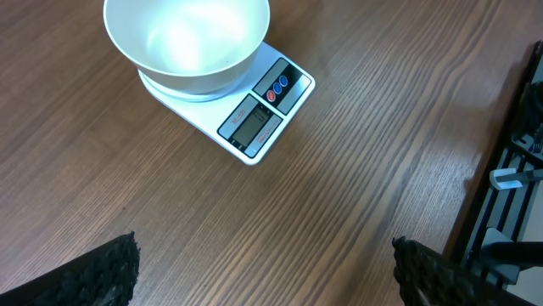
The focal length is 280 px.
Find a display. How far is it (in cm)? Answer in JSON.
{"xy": [243, 135], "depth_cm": 33.4}
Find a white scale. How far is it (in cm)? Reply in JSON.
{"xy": [246, 116], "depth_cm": 34.1}
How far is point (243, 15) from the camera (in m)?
0.341
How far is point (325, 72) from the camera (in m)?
0.402
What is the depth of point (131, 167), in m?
0.325
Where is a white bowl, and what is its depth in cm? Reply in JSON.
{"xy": [189, 41], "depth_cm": 34.4}
